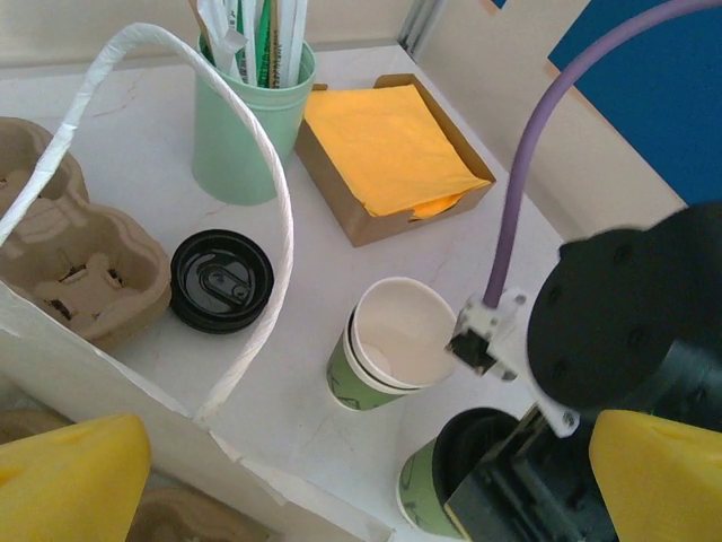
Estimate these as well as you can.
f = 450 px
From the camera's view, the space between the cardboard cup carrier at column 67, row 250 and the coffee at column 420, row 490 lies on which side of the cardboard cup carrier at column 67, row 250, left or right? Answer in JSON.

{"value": "right"}

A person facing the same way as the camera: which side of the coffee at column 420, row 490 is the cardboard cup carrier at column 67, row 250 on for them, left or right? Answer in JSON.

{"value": "left"}

